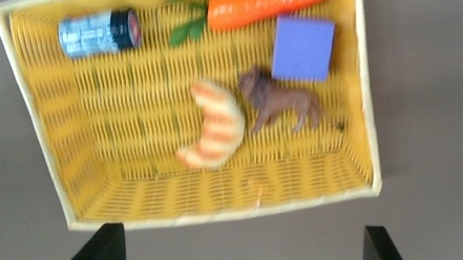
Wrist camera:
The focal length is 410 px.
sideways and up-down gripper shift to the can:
Left 16.5 cm, up 8.9 cm.
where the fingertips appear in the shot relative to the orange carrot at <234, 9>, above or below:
Below.
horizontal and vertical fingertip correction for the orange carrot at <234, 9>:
Left 3.1 cm, up 11.1 cm.
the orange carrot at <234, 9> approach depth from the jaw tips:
29.9 cm.
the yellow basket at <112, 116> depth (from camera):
52.2 cm.
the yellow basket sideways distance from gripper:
Left 19.5 cm.
